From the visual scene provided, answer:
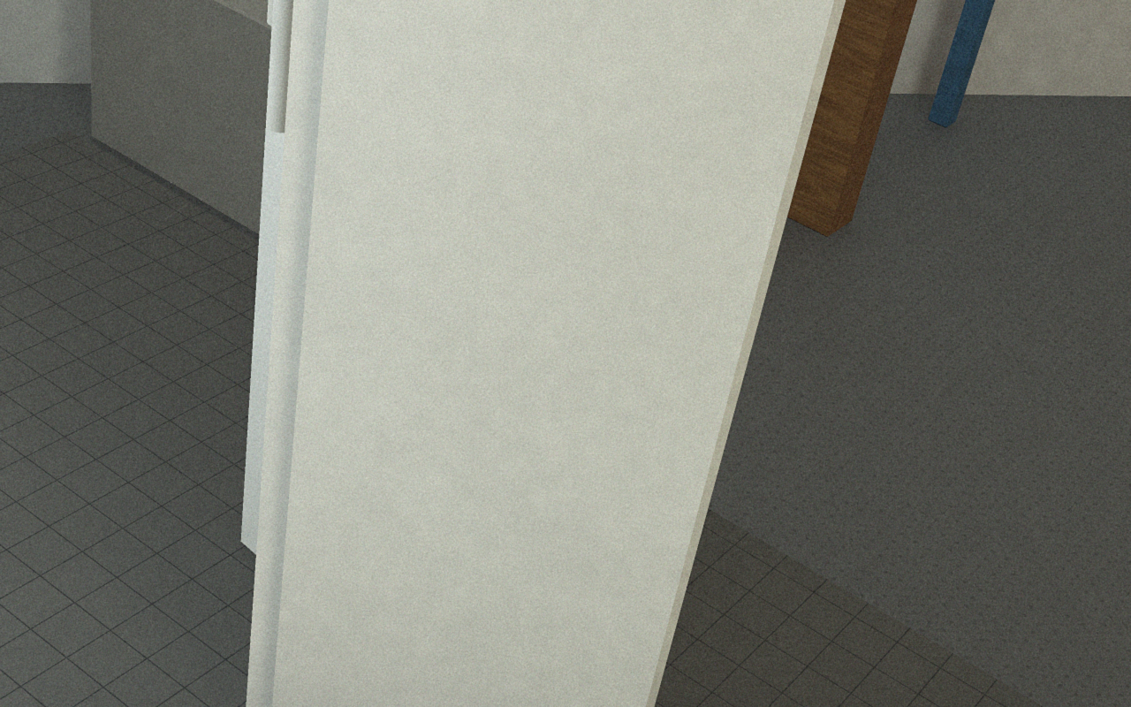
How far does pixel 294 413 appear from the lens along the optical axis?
64.7 cm

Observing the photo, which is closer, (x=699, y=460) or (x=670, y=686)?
(x=699, y=460)

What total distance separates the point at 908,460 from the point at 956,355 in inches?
13.13

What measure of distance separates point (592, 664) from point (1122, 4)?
3.27 metres

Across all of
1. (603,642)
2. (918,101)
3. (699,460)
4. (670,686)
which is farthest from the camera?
(918,101)

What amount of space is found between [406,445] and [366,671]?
126mm

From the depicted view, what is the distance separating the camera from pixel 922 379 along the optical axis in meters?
2.64

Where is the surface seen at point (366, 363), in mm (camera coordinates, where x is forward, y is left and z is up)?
(617, 75, -4)

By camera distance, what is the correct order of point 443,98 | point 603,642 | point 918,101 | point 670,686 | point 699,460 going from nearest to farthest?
point 443,98
point 699,460
point 603,642
point 670,686
point 918,101

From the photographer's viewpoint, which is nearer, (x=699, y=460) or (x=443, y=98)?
(x=443, y=98)

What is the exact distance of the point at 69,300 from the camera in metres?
1.04

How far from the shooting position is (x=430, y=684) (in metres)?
0.70

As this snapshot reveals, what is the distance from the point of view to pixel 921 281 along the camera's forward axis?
289.6 cm

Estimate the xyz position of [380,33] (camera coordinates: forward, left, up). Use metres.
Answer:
(0.543, 0.061, 0.106)

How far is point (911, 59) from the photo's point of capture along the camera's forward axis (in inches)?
137.89

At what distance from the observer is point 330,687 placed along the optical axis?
71.6cm

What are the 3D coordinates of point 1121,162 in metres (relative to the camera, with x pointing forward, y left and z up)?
(3.438, -1.165, 0.401)

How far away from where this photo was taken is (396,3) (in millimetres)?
536

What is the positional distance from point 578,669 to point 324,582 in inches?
4.38

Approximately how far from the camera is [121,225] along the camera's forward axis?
1.12m

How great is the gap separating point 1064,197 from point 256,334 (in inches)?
107.37

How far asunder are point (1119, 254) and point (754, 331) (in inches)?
106.53
